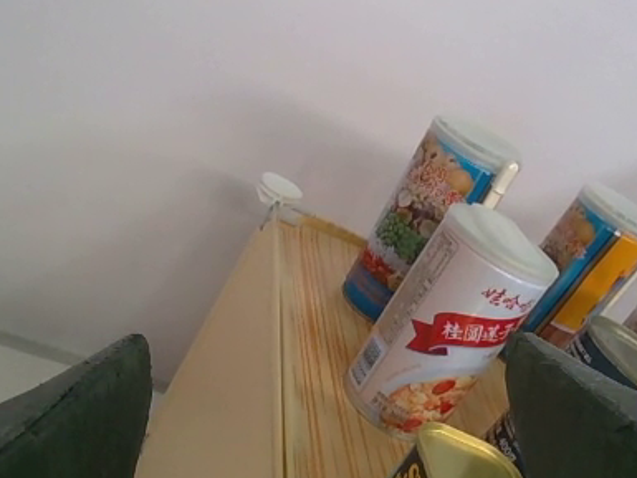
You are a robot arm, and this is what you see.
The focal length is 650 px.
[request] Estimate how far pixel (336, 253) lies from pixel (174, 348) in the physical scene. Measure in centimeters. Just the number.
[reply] 29.7
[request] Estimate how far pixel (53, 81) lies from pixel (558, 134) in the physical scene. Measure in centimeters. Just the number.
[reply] 48.1
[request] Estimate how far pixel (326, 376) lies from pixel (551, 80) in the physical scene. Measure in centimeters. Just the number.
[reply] 41.0
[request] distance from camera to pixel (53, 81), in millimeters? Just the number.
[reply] 566
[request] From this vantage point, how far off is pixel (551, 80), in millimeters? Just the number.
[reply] 621
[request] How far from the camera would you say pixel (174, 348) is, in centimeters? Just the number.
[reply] 72.8
